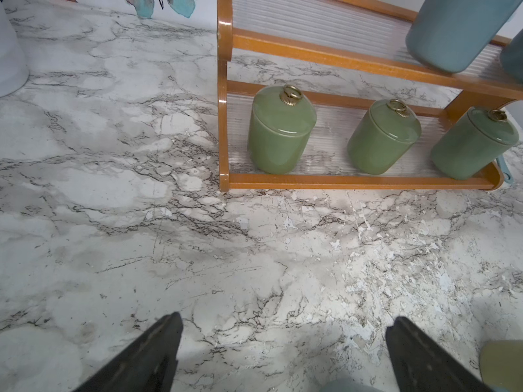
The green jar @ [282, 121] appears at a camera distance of 9.1 in.
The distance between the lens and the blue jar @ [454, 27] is 7.9 in.
